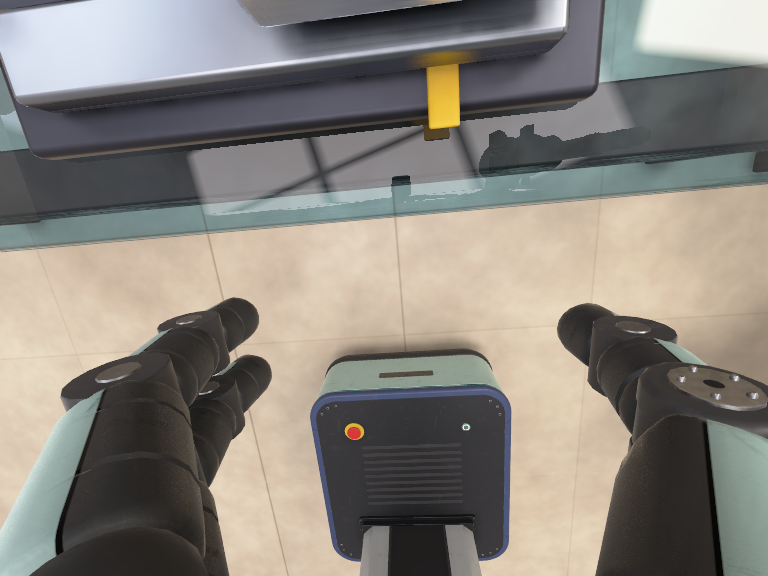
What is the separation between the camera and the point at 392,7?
0.092m

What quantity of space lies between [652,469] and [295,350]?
40.61 inches

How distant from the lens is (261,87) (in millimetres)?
124

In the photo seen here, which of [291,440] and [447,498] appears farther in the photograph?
[291,440]

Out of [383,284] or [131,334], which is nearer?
[383,284]

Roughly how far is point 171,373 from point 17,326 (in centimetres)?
150.3

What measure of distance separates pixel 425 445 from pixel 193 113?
2.674ft

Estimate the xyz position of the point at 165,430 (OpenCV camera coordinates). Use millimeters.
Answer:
(-44, 29, 64)

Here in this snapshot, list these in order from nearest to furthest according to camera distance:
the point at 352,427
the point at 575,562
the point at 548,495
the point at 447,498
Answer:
the point at 352,427 → the point at 447,498 → the point at 548,495 → the point at 575,562

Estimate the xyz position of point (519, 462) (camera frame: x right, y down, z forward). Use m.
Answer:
(0.464, 0.597, 1.093)

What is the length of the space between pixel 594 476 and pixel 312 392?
1.003 m

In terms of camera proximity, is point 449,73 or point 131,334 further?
point 131,334

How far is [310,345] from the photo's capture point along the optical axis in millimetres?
1014

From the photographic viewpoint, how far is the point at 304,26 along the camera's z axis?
4.21 inches

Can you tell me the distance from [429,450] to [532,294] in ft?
1.703

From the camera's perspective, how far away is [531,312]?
94.6 centimetres

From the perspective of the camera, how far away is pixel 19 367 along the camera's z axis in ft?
3.595

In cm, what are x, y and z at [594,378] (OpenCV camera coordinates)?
(7.9, 3.4, 12.0)

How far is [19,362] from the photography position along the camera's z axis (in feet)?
3.577

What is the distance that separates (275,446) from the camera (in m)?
1.129

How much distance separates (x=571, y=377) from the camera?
99.7cm

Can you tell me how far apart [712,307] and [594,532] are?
884mm

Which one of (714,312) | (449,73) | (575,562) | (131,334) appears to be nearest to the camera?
(449,73)
